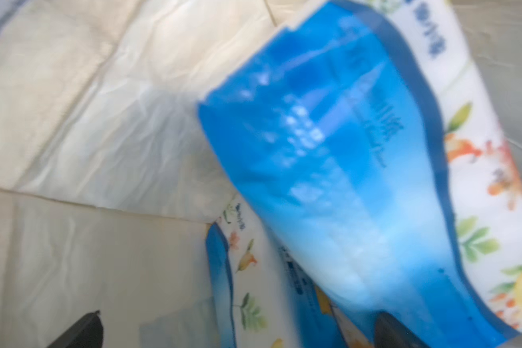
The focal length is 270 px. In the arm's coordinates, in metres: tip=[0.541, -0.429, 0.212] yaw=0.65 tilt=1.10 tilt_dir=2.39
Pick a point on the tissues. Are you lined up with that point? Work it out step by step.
Tissues: at (335, 170)
Spot straight below the gripper: (271, 342)
Gap right in the image: about 0.039 m
Gap up in the image: about 0.027 m
Image right, in the arm's axes = (cos(yaw), sin(yaw)) = (cos(0.65), sin(0.65)) = (0.796, 0.605)
Image up, in the arm's axes = (-sin(yaw), cos(yaw)) = (-0.605, 0.796)
Move = gap right * image right + gap up * image up = 0.039 * (0.796, 0.605) + 0.027 * (-0.605, 0.796) = (0.015, 0.045) m
Target = tip + move = (0.541, -0.429) + (0.015, 0.045) = (0.556, -0.384) m
Distance to move = sqrt(0.015^2 + 0.045^2) = 0.047 m
Lined up (within 0.02 m)? 0.047 >= 0.02, so no
